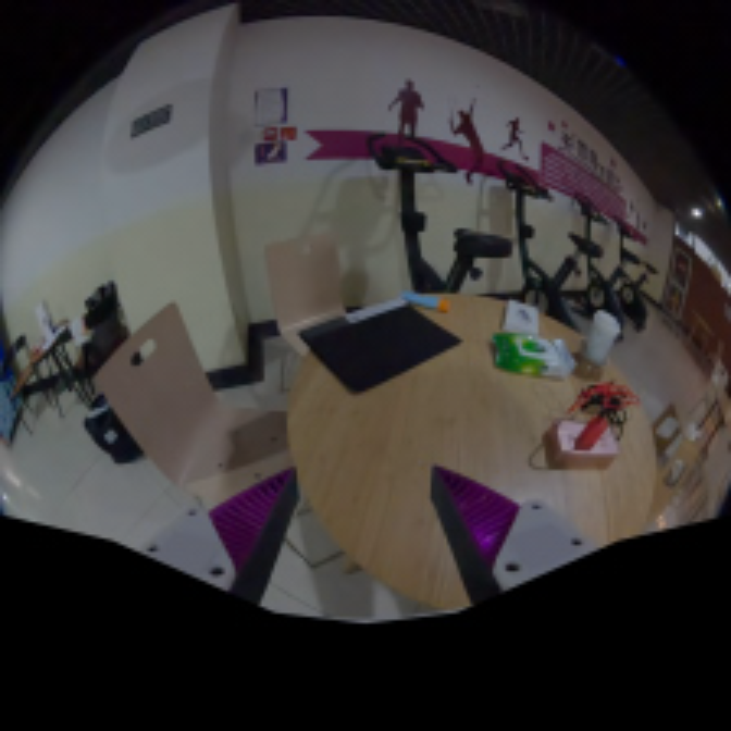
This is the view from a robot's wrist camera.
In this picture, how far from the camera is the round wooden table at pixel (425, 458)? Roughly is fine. approximately 423 mm
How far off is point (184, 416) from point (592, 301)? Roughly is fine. approximately 3700 mm
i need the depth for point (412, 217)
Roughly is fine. approximately 1469 mm
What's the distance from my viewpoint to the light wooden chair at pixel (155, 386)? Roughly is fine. approximately 647 mm
